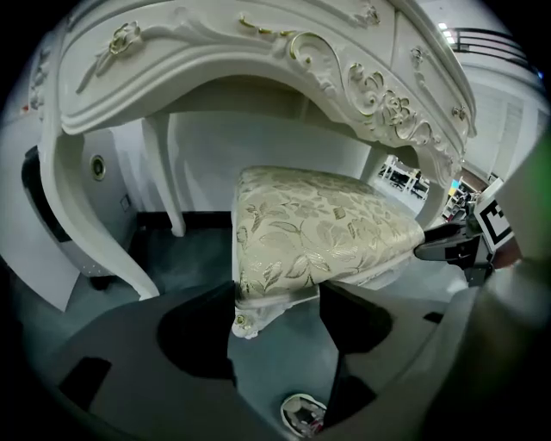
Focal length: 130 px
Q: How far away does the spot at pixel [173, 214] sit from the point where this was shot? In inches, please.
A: Approx. 18.0 in
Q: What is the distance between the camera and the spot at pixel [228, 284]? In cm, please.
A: Approx. 7.3 cm
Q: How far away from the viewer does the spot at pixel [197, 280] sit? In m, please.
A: Approx. 0.421 m
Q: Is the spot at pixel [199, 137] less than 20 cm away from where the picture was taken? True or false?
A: False
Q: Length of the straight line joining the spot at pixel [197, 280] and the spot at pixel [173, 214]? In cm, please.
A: Approx. 28.8 cm
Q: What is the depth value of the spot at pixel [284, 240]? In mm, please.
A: Approx. 95 mm
